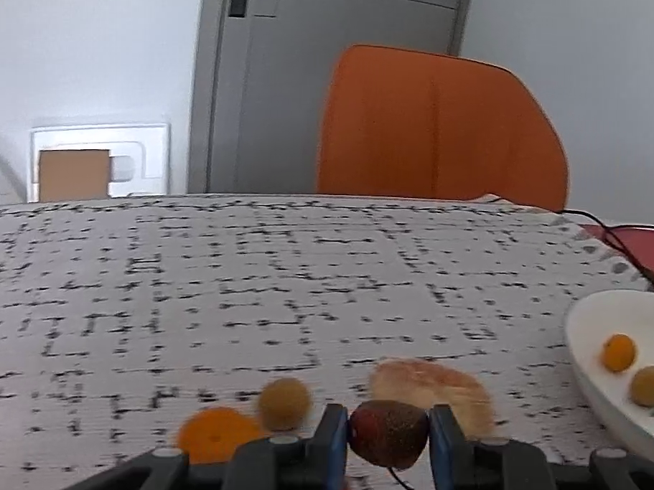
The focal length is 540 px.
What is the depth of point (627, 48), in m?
1.067
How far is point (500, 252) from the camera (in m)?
0.490
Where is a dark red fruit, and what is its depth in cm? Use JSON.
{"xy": [390, 432], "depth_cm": 13.3}
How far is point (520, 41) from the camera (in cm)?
143.4
